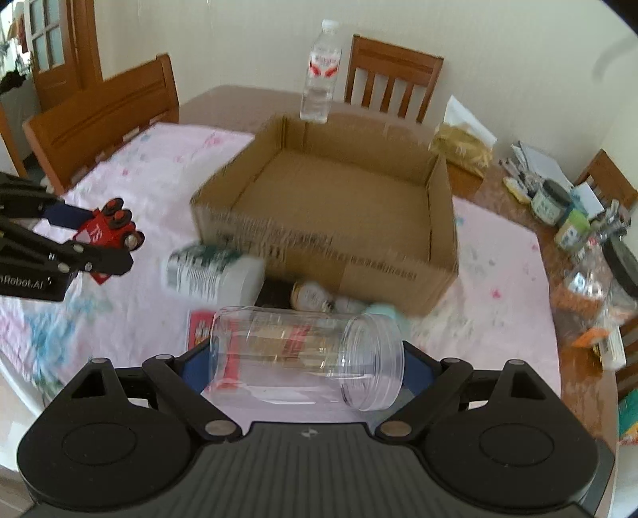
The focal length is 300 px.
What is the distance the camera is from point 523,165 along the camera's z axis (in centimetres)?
89.8

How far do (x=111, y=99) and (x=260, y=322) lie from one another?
652 mm

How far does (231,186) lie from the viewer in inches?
12.65

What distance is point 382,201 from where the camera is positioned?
15.27 inches

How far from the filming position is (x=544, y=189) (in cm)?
42.0

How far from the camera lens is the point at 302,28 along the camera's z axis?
96.3cm

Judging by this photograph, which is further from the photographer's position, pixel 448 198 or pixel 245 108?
pixel 245 108

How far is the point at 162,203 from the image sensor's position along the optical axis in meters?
0.349

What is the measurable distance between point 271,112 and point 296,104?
0.261ft

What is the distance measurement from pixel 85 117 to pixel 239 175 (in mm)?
424

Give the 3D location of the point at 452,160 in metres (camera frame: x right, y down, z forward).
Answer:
(0.283, -0.226, 0.516)

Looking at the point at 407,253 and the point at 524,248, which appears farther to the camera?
the point at 524,248

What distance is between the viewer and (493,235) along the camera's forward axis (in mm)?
395

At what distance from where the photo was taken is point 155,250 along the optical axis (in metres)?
0.306

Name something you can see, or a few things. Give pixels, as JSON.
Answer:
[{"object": "clear plastic jar", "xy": [307, 353]}]

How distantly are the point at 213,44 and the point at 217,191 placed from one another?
4.470 feet

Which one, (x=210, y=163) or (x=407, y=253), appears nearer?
(x=407, y=253)

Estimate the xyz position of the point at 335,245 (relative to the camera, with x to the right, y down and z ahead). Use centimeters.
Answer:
(2.0, -2.3, 24.2)
